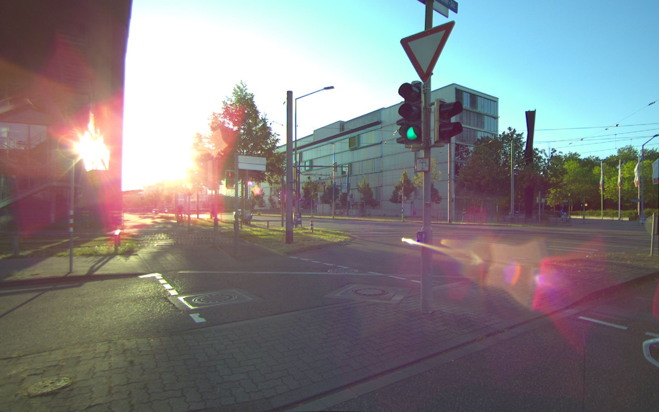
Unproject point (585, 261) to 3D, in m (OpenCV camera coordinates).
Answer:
(6.51, 1.29, 8.68)

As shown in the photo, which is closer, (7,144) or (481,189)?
(7,144)

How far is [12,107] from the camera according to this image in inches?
971

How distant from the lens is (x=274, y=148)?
115ft

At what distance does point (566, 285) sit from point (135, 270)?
961cm

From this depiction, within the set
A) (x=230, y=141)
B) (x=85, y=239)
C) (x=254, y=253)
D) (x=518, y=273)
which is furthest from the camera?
(x=230, y=141)

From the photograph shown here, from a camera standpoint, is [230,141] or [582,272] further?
[230,141]

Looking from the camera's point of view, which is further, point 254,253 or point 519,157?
point 519,157

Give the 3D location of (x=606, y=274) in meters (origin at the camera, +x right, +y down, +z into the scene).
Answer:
(5.62, 1.30, 6.91)

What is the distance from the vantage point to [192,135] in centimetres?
4177

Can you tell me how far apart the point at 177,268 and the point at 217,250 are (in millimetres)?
3164

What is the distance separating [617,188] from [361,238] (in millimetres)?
74775

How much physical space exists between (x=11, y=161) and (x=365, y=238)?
27297mm

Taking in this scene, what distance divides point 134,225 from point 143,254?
14.3 metres

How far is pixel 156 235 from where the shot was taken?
1724 centimetres

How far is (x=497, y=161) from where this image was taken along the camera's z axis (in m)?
62.5

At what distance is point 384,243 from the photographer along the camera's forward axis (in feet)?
45.2

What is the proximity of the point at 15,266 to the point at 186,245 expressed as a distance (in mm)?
5411

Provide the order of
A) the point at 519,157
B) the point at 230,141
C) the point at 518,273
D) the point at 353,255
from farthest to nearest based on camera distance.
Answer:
the point at 519,157
the point at 230,141
the point at 353,255
the point at 518,273

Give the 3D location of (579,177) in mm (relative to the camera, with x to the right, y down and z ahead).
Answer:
(58441, -7062, 79775)

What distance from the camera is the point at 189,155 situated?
42342 mm

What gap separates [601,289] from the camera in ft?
19.7

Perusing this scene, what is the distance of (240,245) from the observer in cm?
1364
